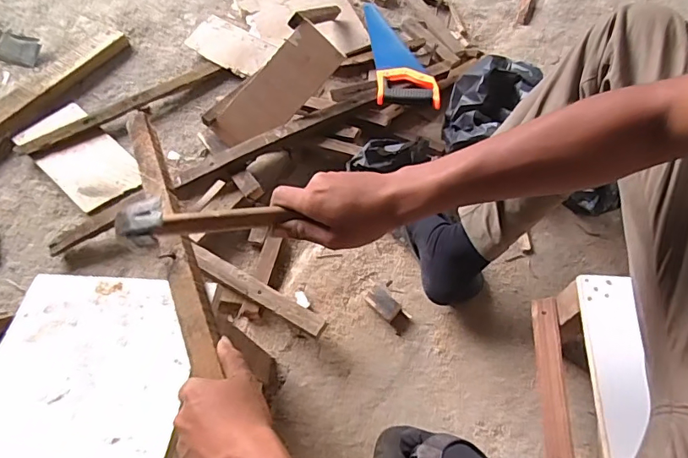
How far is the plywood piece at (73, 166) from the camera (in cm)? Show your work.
Opposite edges: (44, 118), (121, 196)
True size ≈ 22.1 cm
Apparent size = √((121 − 44)² + (196 − 118)²) = 110 px
Focal length ≈ 470 px
Distance = focal length × true size / apparent size = 470 × 22.1 / 110 = 94.4 cm
